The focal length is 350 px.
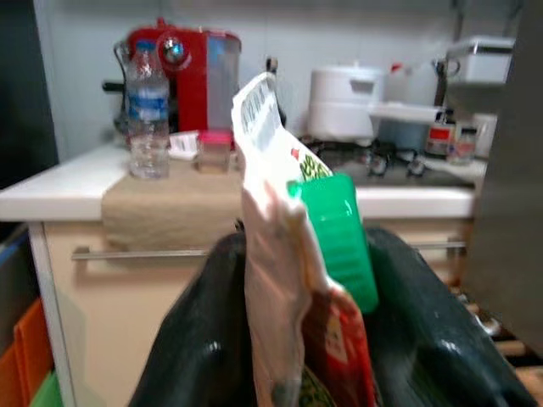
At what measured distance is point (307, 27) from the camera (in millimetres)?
937

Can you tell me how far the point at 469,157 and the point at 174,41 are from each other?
73.3 centimetres

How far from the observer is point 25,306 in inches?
20.31

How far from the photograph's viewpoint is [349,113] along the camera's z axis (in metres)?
0.803

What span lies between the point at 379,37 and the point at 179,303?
1.082 metres

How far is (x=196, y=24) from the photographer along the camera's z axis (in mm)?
902

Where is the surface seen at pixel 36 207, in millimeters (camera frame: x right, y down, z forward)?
(-325, 6, 470)

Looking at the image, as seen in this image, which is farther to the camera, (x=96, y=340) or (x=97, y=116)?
(x=97, y=116)

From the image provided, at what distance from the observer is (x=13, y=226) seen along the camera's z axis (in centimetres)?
51.3

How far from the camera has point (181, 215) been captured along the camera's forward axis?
0.489 m

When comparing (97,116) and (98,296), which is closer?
(98,296)

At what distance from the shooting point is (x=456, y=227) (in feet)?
1.936

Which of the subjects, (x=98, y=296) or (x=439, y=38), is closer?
(x=98, y=296)

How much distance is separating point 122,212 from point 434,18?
99.9 centimetres

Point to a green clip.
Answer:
(336,237)

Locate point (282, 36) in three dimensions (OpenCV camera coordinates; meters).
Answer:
(0.023, -0.454, 0.936)

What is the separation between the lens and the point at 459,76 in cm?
97.2

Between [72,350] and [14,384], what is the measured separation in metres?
0.081

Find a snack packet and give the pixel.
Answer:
(280, 280)
